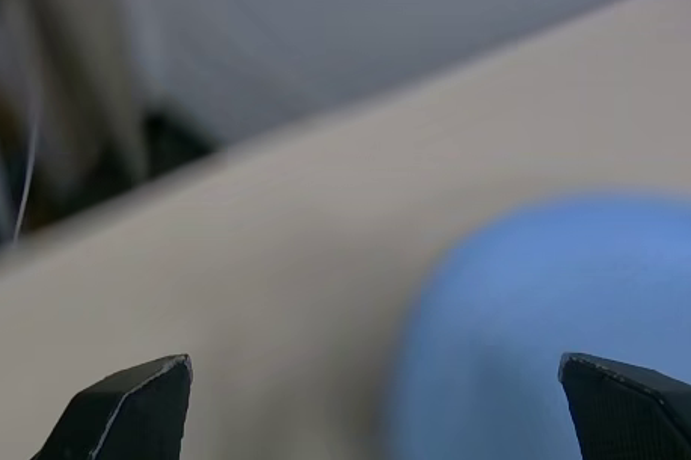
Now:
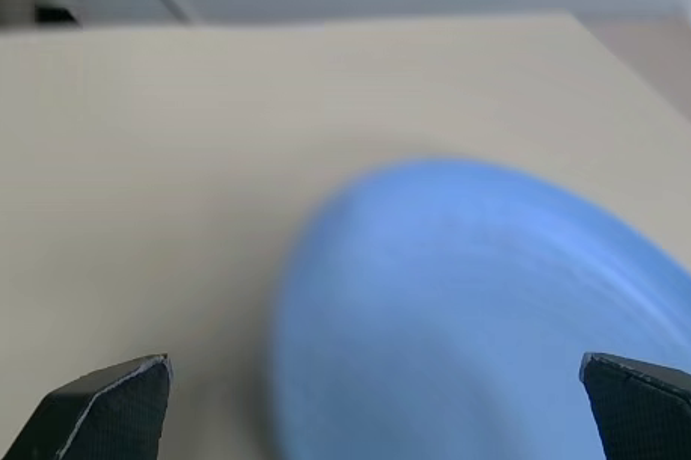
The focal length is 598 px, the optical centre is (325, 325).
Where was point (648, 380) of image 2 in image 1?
on the gripper
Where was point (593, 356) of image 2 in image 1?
on the gripper
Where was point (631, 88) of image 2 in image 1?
out of view
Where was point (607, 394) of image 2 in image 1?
on the gripper
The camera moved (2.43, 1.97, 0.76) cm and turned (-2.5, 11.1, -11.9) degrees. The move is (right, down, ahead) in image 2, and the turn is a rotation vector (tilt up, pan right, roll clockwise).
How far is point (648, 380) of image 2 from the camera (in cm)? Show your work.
In image 1: it moves with the camera, so can't triangulate
Depth ≈ 8.6 cm
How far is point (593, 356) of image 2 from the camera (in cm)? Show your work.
In image 1: it moves with the camera, so can't triangulate
Depth ≈ 10.1 cm
